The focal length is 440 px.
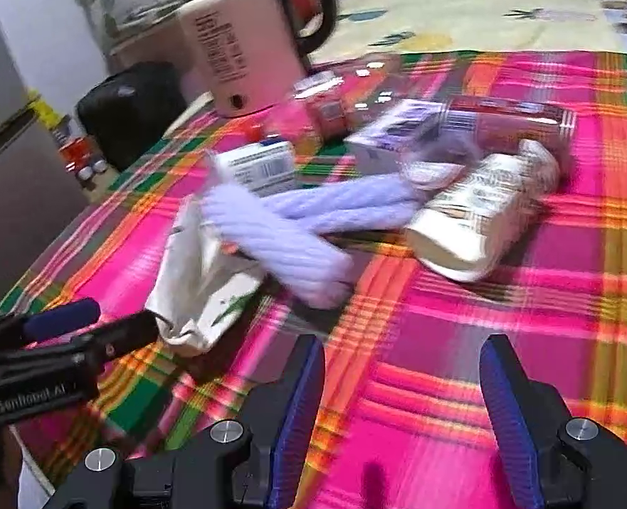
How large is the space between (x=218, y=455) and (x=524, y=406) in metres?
0.064

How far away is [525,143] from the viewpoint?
8.84 inches

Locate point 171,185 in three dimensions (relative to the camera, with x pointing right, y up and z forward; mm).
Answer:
(-150, 70, 439)

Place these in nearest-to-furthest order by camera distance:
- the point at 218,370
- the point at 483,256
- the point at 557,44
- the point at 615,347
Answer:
the point at 615,347, the point at 483,256, the point at 218,370, the point at 557,44

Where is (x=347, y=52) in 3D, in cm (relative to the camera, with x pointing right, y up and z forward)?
(5.8, 41.5, 83.5)

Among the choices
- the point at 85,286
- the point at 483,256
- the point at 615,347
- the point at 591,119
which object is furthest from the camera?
the point at 85,286

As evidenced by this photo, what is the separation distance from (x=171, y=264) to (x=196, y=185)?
0.205 meters

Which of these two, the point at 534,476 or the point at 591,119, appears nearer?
the point at 534,476

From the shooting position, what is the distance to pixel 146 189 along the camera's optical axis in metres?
0.450

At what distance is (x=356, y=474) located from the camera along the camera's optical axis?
0.169 metres

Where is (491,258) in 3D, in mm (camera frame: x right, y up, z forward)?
(84, -2, 197)

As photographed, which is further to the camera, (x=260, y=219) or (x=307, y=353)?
(x=260, y=219)

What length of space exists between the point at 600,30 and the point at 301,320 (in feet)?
2.604

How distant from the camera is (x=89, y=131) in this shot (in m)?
1.141

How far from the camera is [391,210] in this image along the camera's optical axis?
25.8 centimetres

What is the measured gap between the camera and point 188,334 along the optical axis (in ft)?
0.743

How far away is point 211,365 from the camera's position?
24.4cm

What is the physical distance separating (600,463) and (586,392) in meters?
0.116

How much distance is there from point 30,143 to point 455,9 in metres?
0.982

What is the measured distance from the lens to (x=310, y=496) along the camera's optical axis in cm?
16.8

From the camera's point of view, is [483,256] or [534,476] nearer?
[534,476]

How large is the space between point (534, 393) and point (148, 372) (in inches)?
9.19

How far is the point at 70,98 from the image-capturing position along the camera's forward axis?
1.226 metres
